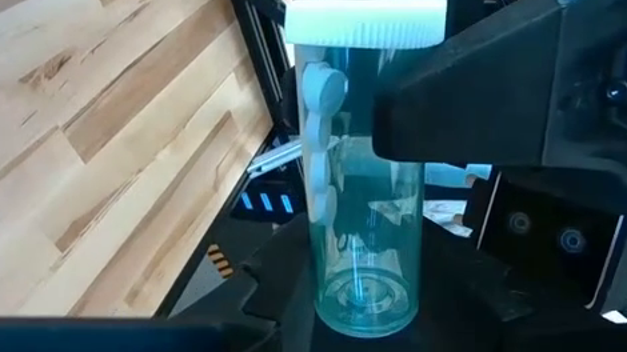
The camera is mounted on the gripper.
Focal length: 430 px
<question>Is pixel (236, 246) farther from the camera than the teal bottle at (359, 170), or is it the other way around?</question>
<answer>Pixel (236, 246), I'd say.</answer>
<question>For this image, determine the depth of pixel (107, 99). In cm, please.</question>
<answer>About 40.1 centimeters.</answer>
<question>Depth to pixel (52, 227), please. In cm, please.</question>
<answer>36.1 centimeters.</answer>
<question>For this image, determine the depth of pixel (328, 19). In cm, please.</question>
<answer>Approximately 7.7 centimeters.</answer>
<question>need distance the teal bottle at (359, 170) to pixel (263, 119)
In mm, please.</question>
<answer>They're about 597 millimeters apart.</answer>
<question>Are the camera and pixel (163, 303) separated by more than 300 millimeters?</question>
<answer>yep</answer>
